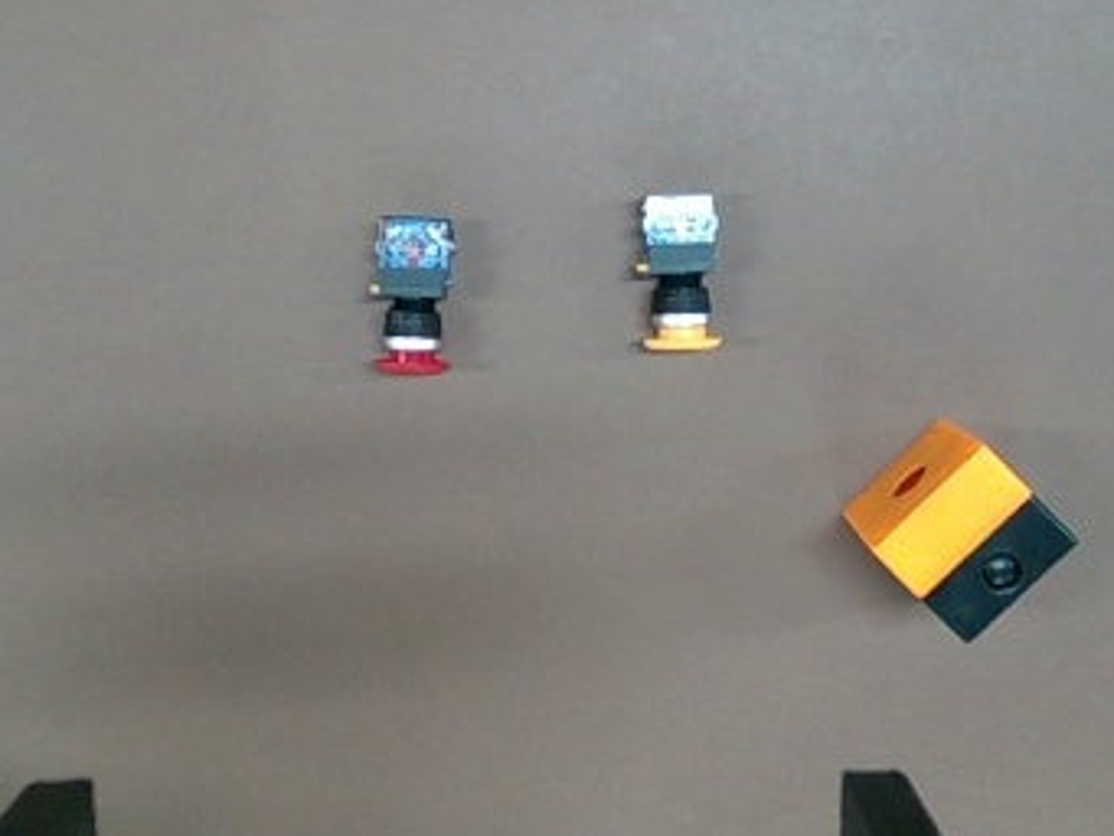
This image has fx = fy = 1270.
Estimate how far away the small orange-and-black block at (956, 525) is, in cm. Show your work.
True span ≈ 8.6 cm
Edge pixels: (897, 462), (1022, 596)
Span in pixels = √((1022 − 897)² + (596 − 462)²) = 183 px
Depth = focal length × true span / span in pixels = 1270 × 8.6 / 183 = 59.7 cm
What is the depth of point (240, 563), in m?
0.67
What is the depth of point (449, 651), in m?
0.67
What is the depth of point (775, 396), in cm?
65.2
